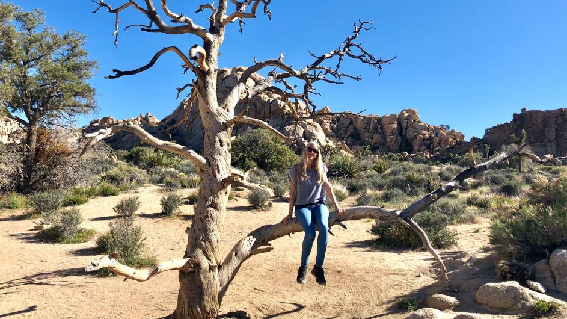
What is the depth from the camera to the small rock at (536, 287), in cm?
602.7
